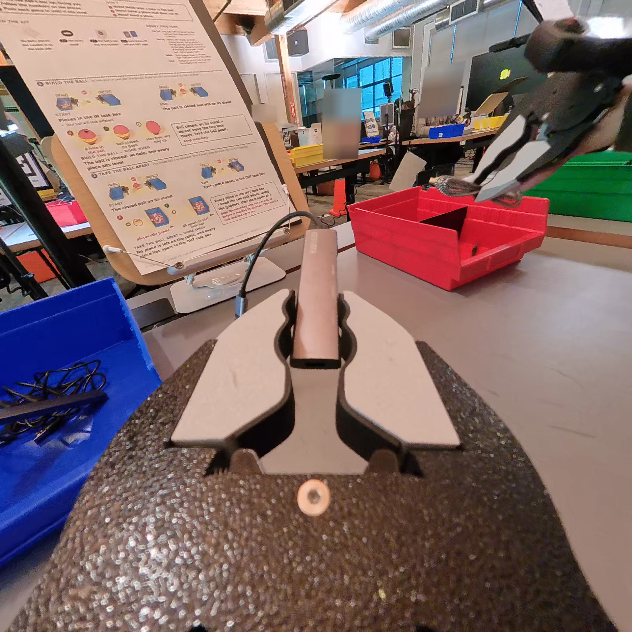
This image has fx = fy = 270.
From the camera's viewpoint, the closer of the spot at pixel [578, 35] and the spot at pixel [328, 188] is the spot at pixel [578, 35].
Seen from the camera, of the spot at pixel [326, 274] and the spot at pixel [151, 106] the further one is the spot at pixel [151, 106].
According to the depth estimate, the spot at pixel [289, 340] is 0.106 metres from the camera.
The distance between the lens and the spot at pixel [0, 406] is 0.298 metres.
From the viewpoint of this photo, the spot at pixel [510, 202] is 0.387 metres away.
